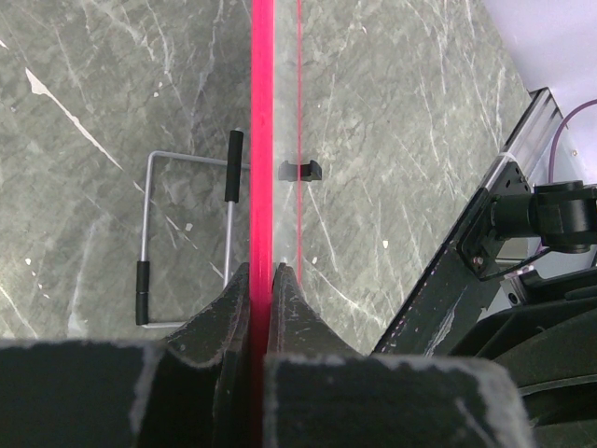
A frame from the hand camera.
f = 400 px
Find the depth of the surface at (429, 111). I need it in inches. about 21.8in
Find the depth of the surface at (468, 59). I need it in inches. about 24.0in
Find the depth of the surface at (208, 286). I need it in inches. about 14.6in
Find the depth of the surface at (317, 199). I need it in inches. about 17.5in
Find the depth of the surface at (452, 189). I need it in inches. about 22.5in
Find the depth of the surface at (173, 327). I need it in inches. about 13.8in
